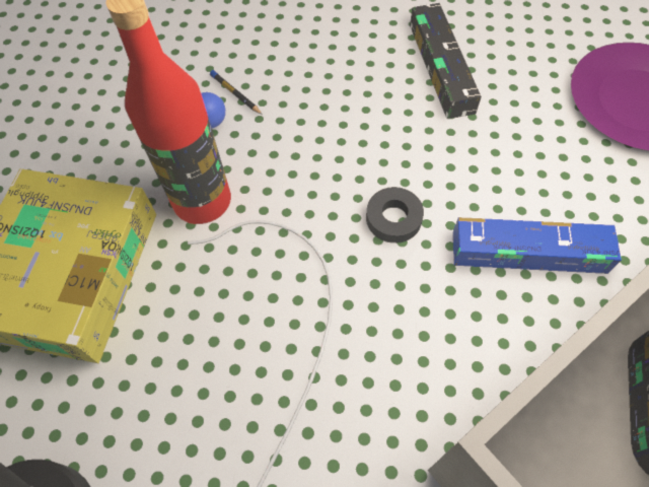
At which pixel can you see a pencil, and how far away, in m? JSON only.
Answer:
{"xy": [234, 91], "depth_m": 0.808}

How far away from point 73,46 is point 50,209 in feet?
1.123

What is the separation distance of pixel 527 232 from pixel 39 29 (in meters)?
0.783

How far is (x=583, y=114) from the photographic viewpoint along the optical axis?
0.768 m

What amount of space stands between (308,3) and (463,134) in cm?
34.0

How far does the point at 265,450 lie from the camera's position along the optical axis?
58.9cm

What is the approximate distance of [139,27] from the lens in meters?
0.481

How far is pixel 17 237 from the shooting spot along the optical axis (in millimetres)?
642

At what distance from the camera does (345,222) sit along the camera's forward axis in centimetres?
71.5

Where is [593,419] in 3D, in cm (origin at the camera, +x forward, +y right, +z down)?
(59.4, 27.9, 18.2)

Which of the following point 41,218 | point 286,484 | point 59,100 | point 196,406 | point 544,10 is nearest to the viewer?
point 286,484

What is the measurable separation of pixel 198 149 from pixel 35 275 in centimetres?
22.4

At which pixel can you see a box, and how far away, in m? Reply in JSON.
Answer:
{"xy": [444, 61], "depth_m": 0.791}

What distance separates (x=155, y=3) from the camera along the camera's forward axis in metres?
0.912

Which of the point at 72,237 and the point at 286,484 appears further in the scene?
the point at 72,237

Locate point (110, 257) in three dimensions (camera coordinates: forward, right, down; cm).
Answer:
(62.8, -23.5, 1.5)

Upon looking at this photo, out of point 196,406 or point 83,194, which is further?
point 83,194

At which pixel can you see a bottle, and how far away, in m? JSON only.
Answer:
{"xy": [170, 120], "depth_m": 0.552}

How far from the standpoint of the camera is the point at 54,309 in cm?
60.0

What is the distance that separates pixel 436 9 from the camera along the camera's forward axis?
840 millimetres
